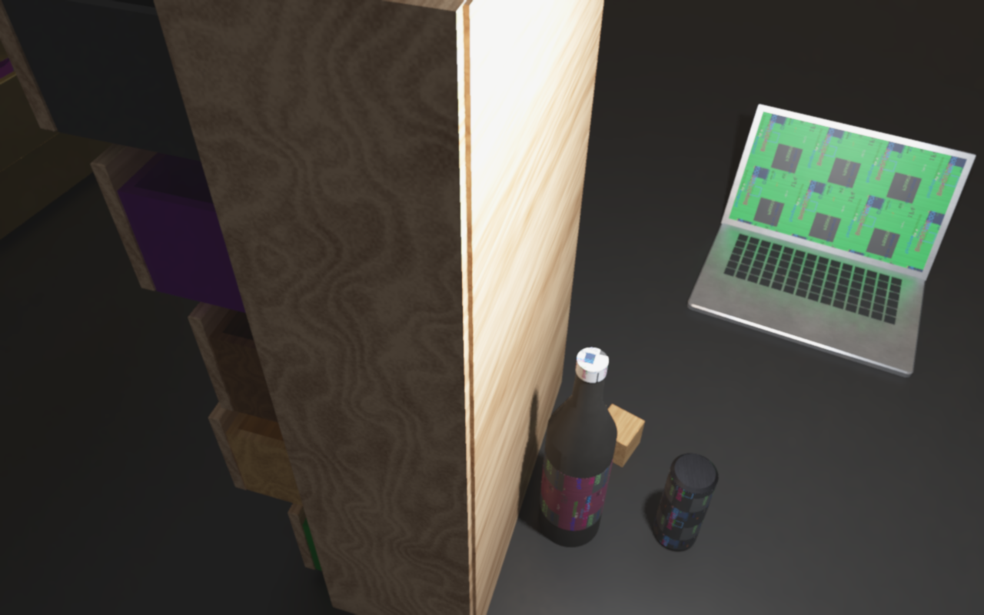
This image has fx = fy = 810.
Please tell me whether the laptop at (832, 237) or the bottle at (578, 457) is farther from the camera. Reply in plain English.
Of the pair the laptop at (832, 237) and the bottle at (578, 457), the one farther out is the laptop.
So how far away from us is the can at (685, 500) in this picture? I need it in mm. Reply in plain English.
The z-distance from the camera to the can at (685, 500) is 893 millimetres.
In terms of distance from the camera, does the surface at (809, 152) exceed the surface at (663, 516)? (yes/no)
yes
